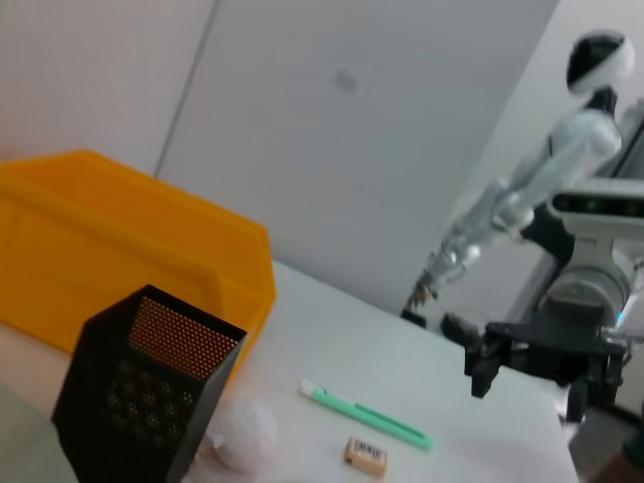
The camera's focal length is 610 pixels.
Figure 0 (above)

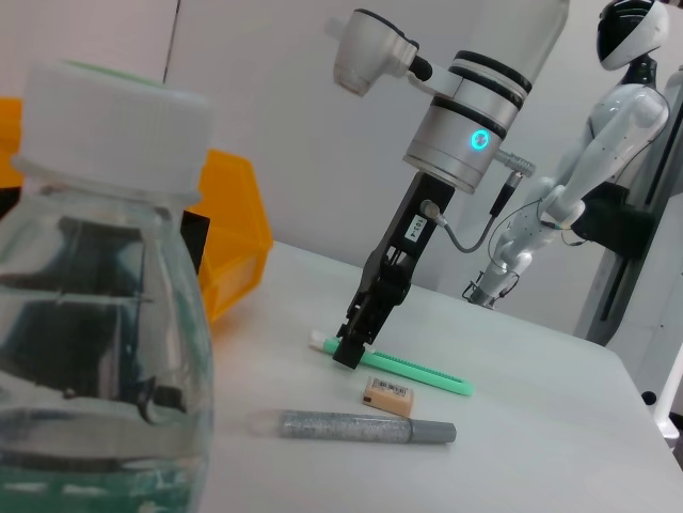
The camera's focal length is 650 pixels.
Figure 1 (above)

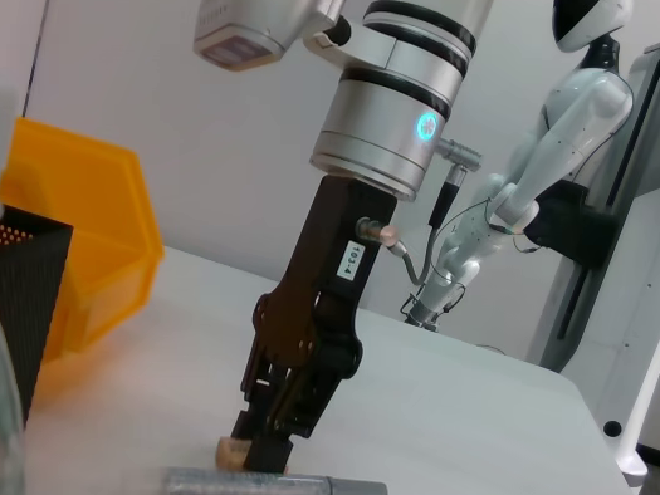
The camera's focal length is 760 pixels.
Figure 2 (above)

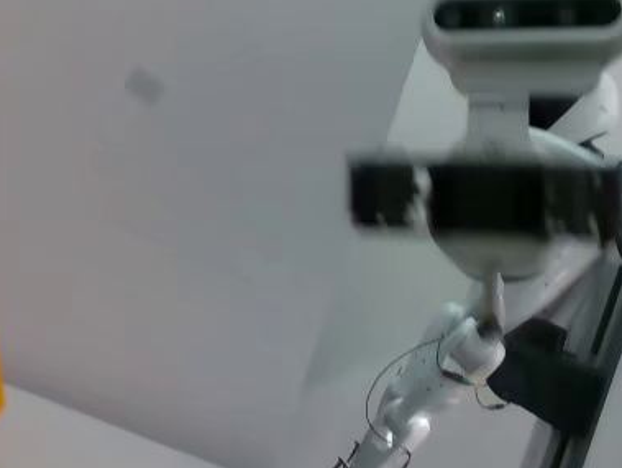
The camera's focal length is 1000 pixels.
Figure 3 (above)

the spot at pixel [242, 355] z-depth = 809 mm
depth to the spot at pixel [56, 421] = 737 mm
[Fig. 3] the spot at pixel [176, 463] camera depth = 738 mm
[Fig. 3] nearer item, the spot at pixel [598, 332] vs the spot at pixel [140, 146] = the spot at pixel [140, 146]
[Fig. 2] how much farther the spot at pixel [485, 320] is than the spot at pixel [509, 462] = 1956 mm
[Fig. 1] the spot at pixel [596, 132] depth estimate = 1835 mm
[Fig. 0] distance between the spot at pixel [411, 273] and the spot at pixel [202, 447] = 474 mm
